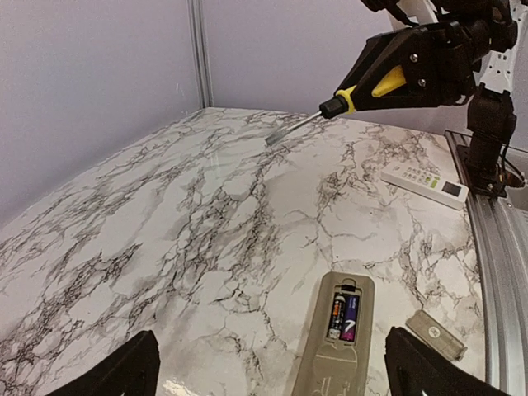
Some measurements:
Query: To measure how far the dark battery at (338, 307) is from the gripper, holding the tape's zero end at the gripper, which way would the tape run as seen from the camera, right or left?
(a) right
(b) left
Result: (a)
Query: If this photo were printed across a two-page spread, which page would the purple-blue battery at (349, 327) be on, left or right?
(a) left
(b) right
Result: (b)
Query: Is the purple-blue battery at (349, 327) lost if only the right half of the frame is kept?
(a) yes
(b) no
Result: (b)
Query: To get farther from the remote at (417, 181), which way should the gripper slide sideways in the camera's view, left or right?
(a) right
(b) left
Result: (b)
